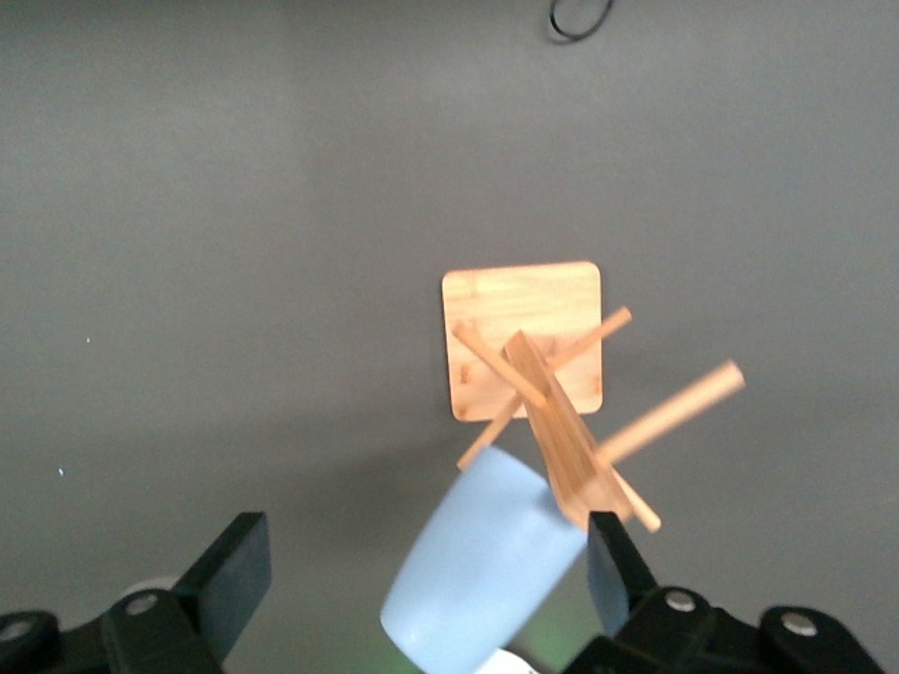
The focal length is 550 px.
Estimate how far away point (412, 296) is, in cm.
56.2
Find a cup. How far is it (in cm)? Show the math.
Pixel: (495, 548)
Endpoints: (424, 528), (532, 613)
Span in the image = sqrt((532 - 424)^2 + (613 - 528)^2) = 137 px
Real span ≈ 7.0 cm
Depth = focal length * real span / span in the image = 550 * 7.0 / 137 = 28.1 cm
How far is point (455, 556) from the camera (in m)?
0.268
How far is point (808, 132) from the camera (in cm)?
52.6
